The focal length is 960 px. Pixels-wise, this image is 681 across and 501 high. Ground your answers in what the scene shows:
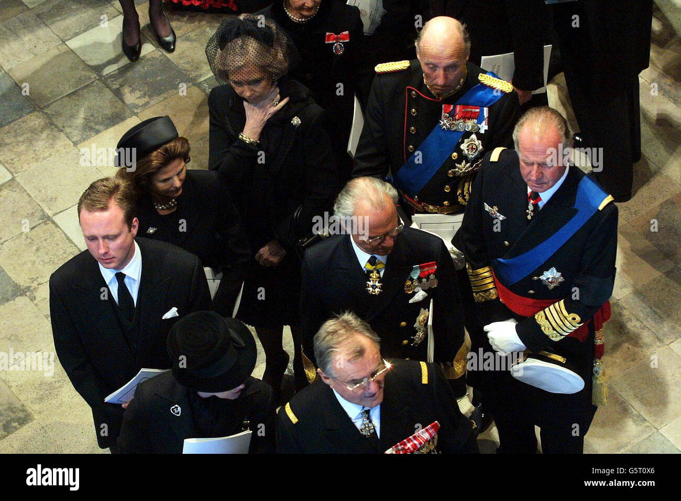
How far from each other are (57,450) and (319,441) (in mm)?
2101

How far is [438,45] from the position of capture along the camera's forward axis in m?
4.21

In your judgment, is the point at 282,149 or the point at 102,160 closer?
the point at 282,149

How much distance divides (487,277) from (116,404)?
1.72 metres

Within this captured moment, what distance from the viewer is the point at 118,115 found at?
6527 mm

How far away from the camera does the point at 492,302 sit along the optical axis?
171 inches

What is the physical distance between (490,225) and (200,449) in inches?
61.8

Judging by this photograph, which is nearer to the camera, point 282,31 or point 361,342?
point 361,342

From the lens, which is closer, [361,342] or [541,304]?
[361,342]

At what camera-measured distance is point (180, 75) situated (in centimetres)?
673

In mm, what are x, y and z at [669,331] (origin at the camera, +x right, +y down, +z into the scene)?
(1838, 452, 5359)

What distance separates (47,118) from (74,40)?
2.39ft

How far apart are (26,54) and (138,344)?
144 inches

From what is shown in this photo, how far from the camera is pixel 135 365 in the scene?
13.3 ft

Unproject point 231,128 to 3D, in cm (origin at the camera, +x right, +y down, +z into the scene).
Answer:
(-53, -59, 462)

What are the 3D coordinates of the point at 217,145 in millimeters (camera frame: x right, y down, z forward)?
(-598, -509, 4676)

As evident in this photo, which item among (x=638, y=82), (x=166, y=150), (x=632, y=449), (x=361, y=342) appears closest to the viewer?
(x=361, y=342)

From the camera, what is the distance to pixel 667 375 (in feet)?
17.0

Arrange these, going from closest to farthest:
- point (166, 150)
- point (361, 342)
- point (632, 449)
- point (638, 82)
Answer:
point (361, 342) < point (166, 150) < point (632, 449) < point (638, 82)

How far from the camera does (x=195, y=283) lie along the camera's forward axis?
4.05m

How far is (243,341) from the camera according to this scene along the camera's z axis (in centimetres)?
367

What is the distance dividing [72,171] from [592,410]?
12.1ft
